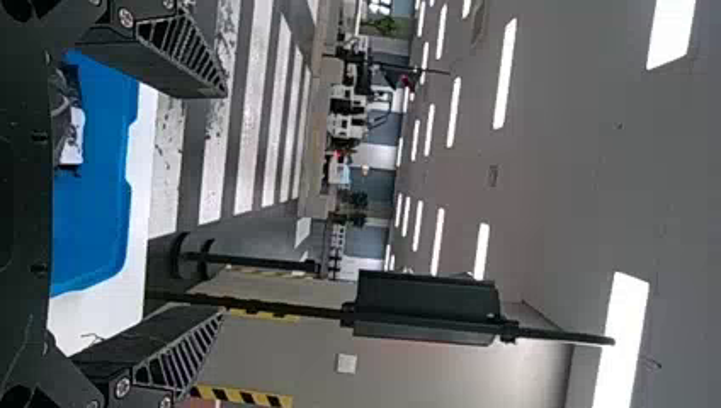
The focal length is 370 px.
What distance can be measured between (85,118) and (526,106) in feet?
13.114

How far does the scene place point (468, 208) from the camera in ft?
17.404

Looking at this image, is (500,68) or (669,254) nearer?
(669,254)

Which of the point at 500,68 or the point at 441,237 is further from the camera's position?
the point at 441,237

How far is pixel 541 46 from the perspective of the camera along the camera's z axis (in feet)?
11.893

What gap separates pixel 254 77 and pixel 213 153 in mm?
1110

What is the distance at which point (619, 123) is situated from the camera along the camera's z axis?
232.8 cm

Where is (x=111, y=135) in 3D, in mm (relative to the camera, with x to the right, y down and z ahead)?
(-320, -87, 468)

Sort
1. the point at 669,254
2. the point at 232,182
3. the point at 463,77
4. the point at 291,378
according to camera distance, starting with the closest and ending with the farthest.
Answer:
the point at 669,254
the point at 291,378
the point at 232,182
the point at 463,77

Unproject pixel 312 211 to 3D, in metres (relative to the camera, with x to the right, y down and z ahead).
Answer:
(-0.980, 0.181, 7.402)

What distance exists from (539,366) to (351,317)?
5.326 ft

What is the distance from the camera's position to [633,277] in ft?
6.615

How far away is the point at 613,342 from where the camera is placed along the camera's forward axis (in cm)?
187.9

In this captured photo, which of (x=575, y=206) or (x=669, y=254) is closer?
(x=669, y=254)

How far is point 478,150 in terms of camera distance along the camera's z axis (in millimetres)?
5169

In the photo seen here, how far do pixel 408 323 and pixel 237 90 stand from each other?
2403 millimetres

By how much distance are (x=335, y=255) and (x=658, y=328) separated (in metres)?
10.806

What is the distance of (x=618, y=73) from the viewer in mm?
2411

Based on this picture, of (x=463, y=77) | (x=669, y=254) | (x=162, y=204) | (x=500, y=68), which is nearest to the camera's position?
(x=669, y=254)

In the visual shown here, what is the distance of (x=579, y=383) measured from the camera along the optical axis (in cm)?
240.3

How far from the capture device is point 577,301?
2.531m

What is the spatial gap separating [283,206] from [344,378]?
336.2cm

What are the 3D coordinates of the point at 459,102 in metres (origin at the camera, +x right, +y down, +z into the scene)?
(1.764, -1.783, 6.548)
